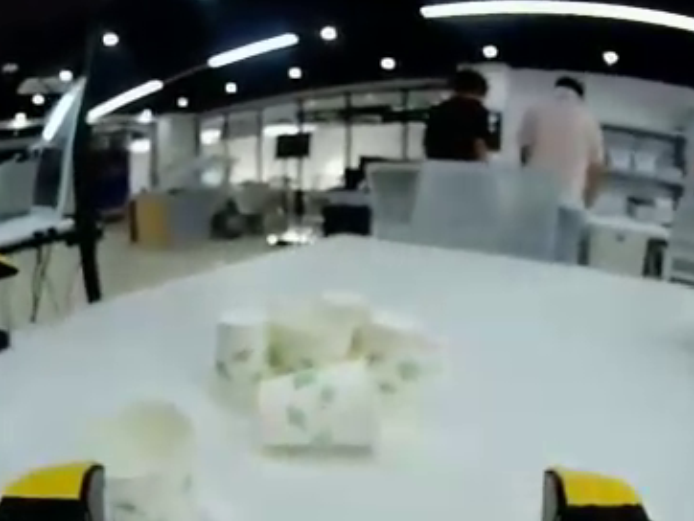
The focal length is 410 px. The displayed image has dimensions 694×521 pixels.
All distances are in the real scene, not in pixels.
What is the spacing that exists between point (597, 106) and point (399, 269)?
4713mm

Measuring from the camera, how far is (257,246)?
513.3 cm

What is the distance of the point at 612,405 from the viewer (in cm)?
33.2

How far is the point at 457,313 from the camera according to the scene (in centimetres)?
60.6

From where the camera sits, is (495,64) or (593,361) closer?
(593,361)

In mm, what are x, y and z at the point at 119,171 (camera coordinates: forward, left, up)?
(5141, 3246, 1359)

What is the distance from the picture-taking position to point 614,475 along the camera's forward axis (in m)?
0.233

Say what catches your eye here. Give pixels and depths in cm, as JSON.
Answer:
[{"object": "lone cup", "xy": [140, 475], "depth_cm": 14.4}]

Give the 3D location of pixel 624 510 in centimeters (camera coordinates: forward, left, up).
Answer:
(6.8, -7.0, -5.8)

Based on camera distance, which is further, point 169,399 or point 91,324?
point 91,324

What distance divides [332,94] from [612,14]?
4030 mm

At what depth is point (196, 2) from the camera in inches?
128.20

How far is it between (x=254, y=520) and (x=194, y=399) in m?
0.166

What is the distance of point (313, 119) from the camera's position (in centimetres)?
573.5

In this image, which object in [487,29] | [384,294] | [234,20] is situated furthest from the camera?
[487,29]

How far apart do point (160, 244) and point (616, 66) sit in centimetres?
637.6

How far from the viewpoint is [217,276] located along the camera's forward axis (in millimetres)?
805

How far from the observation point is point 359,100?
570.6 centimetres
